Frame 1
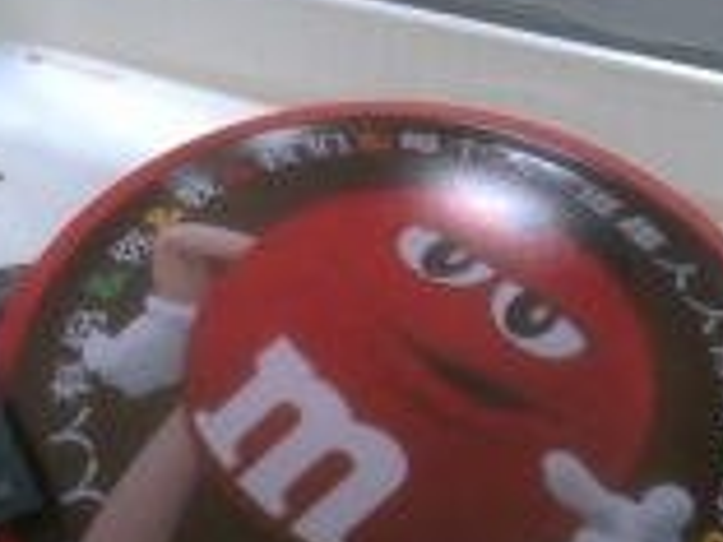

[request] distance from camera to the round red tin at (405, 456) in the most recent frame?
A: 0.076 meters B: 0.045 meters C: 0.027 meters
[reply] A
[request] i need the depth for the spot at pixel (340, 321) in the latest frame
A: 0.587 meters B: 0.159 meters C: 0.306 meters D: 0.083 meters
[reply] D
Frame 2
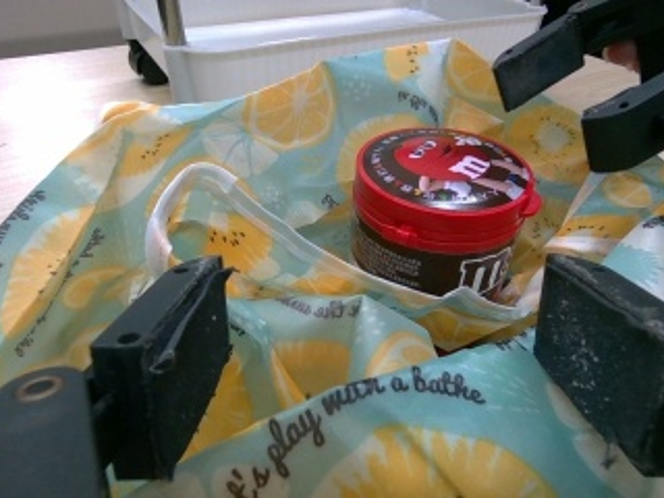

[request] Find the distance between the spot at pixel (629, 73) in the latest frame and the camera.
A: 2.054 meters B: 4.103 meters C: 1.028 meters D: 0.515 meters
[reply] D
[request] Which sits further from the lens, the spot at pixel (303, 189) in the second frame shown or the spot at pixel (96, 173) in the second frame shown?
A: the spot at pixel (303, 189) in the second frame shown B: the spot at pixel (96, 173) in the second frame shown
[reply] A
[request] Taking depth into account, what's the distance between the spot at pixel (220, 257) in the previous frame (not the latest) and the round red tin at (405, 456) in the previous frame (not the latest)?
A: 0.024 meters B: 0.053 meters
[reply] A
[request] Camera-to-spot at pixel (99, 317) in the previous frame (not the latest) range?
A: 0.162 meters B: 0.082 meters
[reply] B
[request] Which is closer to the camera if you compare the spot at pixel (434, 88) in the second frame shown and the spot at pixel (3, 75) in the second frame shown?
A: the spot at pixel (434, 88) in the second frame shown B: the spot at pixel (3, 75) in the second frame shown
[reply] A
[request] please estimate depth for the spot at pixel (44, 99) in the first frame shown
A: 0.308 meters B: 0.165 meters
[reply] A
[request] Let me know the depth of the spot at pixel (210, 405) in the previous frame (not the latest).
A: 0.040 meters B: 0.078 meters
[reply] B
